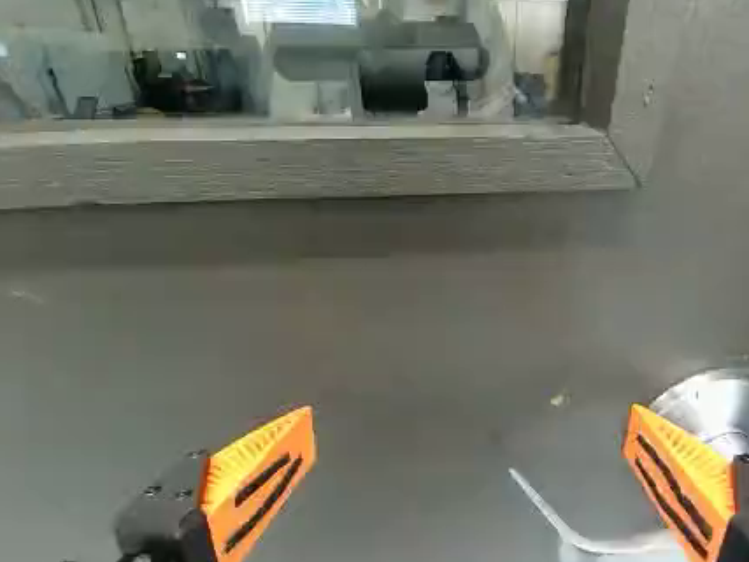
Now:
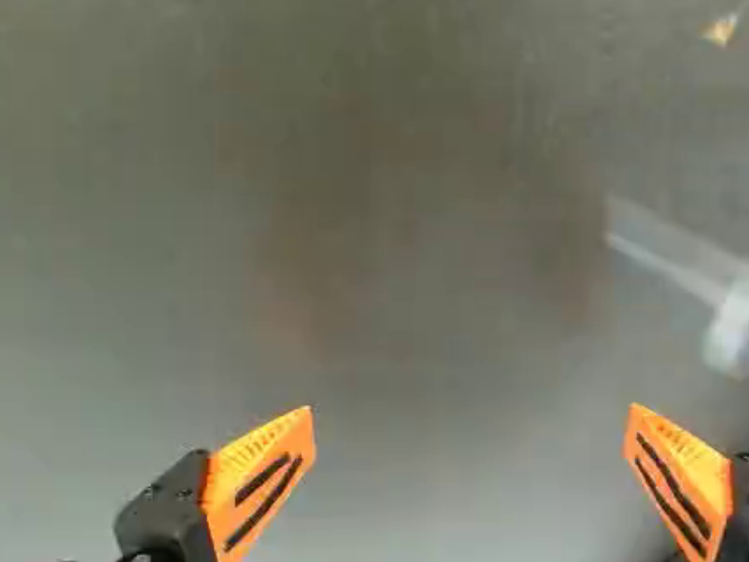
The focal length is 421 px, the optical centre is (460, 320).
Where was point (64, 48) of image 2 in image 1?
[228, 420]
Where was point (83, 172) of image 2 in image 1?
hidden
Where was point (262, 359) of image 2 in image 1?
[300, 554]
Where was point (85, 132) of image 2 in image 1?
hidden
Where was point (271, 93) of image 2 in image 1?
[330, 432]
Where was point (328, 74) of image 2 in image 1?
[360, 423]
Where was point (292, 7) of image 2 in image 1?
[345, 402]
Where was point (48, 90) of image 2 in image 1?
[214, 435]
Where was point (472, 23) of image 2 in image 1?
[433, 401]
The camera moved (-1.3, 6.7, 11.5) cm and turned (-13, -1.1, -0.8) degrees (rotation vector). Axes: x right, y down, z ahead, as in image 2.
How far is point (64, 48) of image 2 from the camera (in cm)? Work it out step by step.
In image 1: (228, 420)
Lens distortion: too large to triangulate
Depth by eye: about 10.1 cm
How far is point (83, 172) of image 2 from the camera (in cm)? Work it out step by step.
In image 1: hidden, so can't triangulate
Depth by eye: about 12.2 cm
